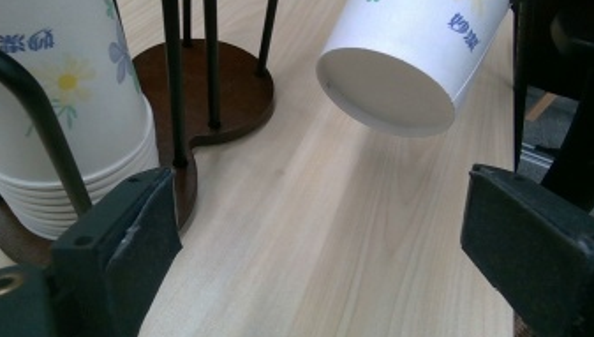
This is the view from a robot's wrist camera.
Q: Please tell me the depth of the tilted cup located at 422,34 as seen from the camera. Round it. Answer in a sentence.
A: The estimated depth of the tilted cup located at 422,34 from the camera is 0.12 m.
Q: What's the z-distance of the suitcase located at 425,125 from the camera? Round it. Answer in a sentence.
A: I'd need a view that shows the suitcase, and this one doesn't.
